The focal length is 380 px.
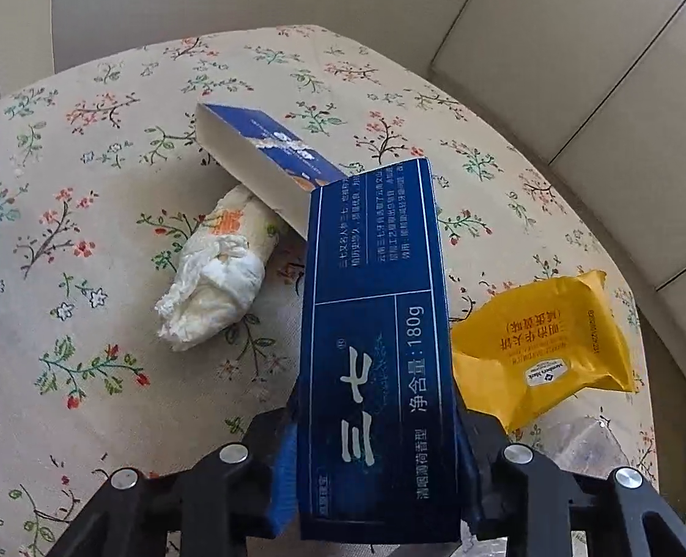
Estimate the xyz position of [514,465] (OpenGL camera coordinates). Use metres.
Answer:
(0.035, -0.040, -0.066)

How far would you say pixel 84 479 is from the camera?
0.106 meters

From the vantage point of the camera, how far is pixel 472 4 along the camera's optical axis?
2.237 ft

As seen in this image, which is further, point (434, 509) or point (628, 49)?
point (628, 49)

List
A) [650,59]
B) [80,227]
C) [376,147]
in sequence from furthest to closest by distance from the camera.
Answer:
[650,59]
[376,147]
[80,227]

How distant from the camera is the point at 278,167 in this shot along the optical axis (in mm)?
160

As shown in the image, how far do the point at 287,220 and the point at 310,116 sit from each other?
0.123 meters

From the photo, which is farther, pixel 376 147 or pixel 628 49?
pixel 628 49

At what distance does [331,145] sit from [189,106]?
0.346ft

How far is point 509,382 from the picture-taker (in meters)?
0.175

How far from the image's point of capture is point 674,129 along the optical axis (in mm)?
488

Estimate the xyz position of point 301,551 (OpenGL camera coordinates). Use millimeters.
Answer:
(-19, -105, -118)

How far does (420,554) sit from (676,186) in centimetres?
85.4

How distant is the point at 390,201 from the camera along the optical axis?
10.9 cm

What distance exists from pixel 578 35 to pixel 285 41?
646 millimetres

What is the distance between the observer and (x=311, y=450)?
8.9cm

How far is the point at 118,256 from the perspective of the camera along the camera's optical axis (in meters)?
0.161

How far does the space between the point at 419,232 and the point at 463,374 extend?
10.2 centimetres

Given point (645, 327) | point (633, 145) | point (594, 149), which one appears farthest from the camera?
point (645, 327)

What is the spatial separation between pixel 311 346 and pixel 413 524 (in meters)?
0.053

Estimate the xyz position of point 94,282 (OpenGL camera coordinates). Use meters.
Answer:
(-0.118, -0.001, -0.150)

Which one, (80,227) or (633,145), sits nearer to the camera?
(80,227)

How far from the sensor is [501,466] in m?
0.069
